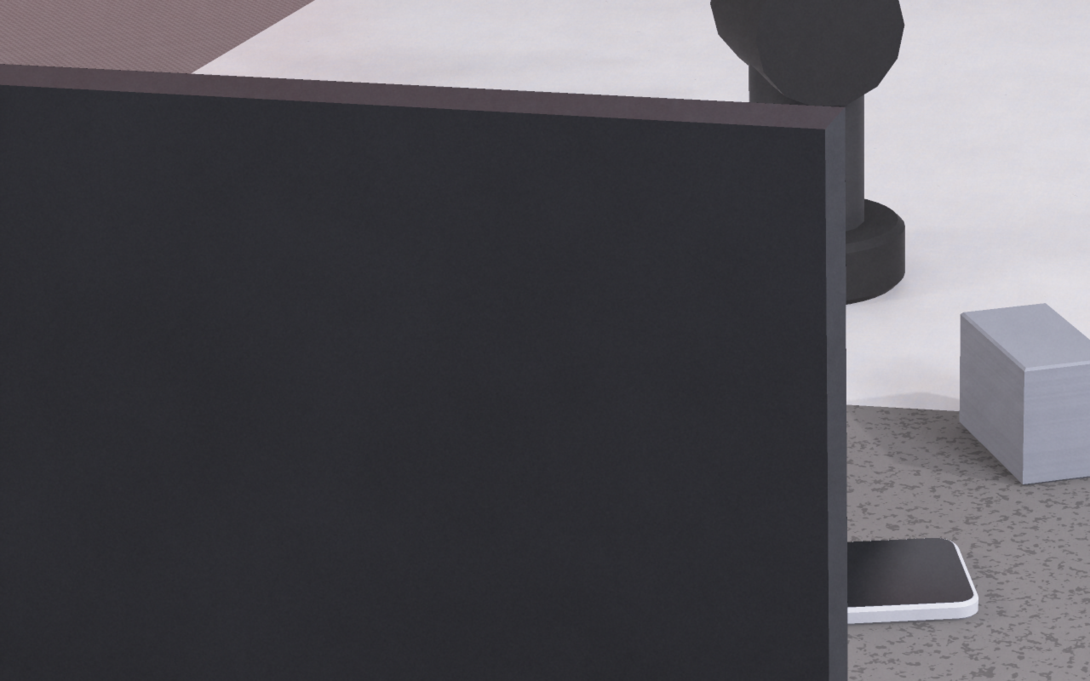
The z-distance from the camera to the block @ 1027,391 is 1.43 m.
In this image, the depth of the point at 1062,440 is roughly 1.44 m.
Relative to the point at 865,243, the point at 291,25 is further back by 0.67 m.
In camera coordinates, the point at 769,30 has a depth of 1.65 m.
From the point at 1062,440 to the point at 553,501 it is 0.70 m.
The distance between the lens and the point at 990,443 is 1.48 m.
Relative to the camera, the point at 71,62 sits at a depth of 5.83 m.
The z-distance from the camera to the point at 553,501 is 0.79 m.
